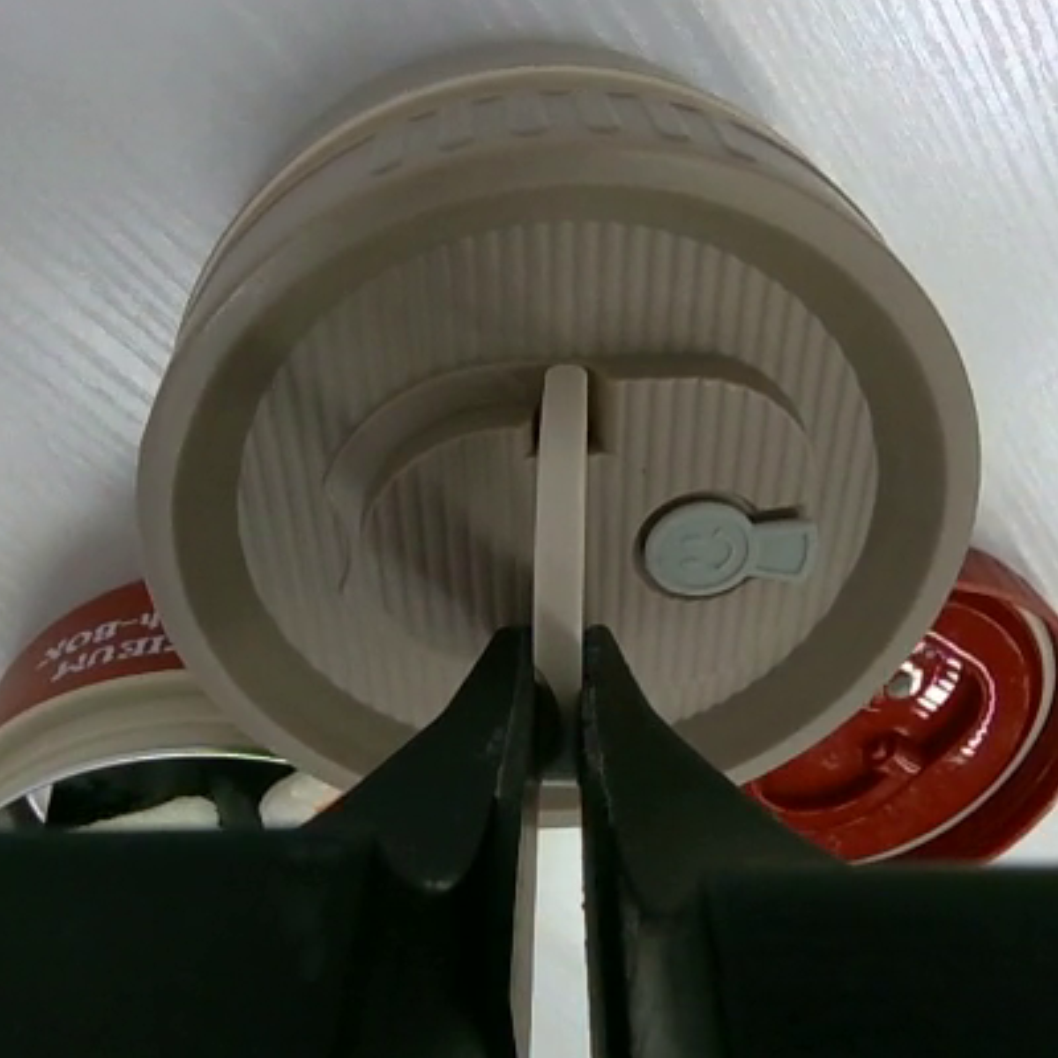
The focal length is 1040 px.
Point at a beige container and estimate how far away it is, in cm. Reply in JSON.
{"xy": [501, 218], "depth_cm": 11.9}
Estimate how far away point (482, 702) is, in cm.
11.0
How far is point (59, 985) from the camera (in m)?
0.031
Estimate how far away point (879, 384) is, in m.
0.138
